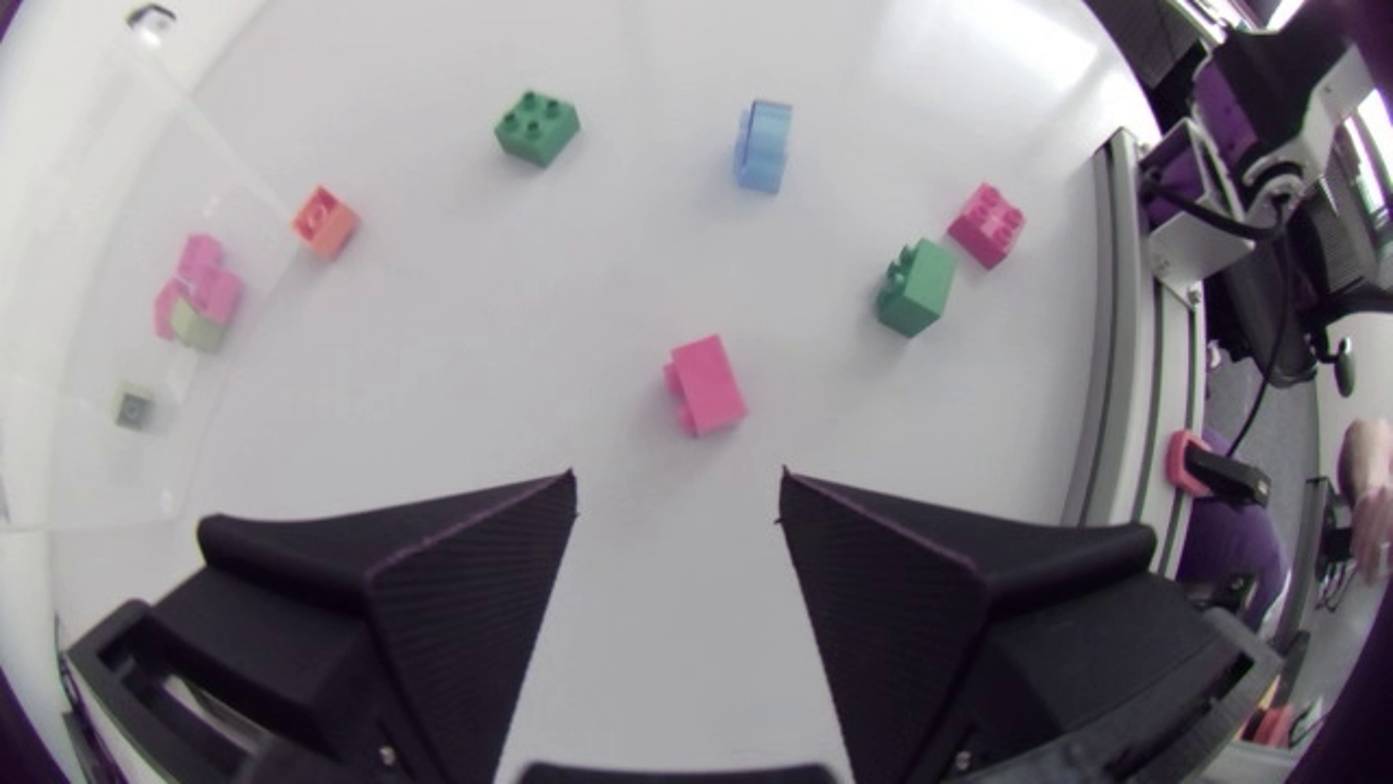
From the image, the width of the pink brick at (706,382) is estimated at 2 centimetres.
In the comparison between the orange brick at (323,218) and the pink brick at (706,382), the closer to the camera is the pink brick.
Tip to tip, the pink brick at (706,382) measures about 3 centimetres.
